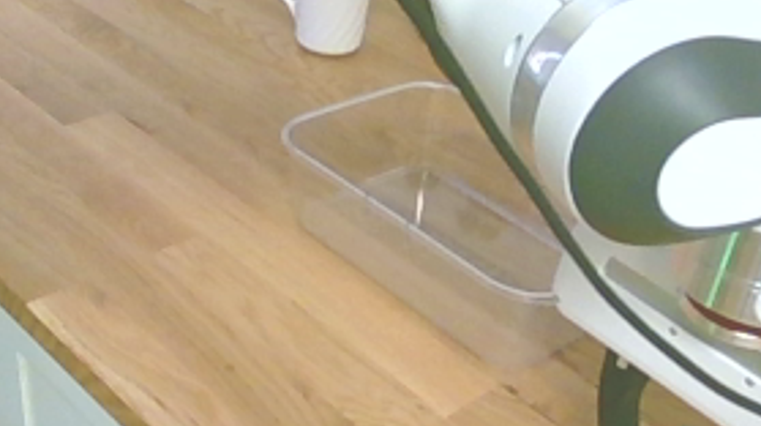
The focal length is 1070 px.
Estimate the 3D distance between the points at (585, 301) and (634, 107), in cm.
22.1
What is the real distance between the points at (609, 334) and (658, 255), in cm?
6.1
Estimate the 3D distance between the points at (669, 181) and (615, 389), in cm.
23.4
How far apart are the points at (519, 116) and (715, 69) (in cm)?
7.6
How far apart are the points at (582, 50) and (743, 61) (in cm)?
5.3
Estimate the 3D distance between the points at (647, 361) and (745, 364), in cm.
5.6
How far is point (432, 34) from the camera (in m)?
0.464
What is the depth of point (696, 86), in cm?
34.9
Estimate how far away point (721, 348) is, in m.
0.503
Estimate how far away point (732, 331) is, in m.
0.478
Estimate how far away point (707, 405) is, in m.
0.520
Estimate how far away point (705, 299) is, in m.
0.465
